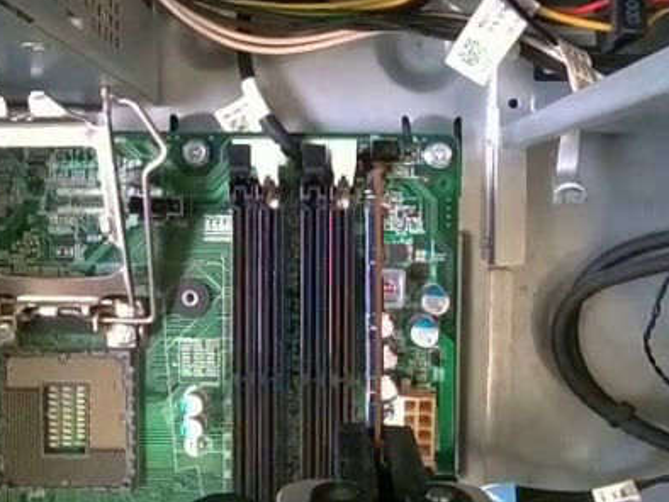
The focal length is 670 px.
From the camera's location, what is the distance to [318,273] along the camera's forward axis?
0.645ft

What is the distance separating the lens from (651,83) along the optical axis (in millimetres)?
109

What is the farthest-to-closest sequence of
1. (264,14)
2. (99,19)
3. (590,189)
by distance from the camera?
1. (590,189)
2. (264,14)
3. (99,19)

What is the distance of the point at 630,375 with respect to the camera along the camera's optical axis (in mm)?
221

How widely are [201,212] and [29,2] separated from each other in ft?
0.30

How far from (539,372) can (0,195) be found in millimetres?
178

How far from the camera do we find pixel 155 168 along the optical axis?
0.651 ft

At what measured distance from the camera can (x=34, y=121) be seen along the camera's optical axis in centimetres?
17.3

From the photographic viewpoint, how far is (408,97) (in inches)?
8.28

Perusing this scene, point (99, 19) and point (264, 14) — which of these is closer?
point (99, 19)

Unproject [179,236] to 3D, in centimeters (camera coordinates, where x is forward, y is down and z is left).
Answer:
(20.1, -0.4, 4.6)

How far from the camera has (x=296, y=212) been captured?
0.20 metres

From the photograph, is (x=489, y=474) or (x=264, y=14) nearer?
(x=264, y=14)

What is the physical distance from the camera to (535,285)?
219mm

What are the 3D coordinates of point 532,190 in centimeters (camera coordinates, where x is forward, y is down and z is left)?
(21.7, -2.0, -6.4)

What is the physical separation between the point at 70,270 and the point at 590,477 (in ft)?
0.59

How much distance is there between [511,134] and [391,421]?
89 mm

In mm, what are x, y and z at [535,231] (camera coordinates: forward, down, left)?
(218, -6, -65)

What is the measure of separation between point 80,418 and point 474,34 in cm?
15.9

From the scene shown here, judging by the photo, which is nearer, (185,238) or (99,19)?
(99,19)

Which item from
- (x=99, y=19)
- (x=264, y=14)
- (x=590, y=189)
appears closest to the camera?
(x=99, y=19)

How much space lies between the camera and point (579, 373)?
0.703 ft

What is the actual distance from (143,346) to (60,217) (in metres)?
0.05
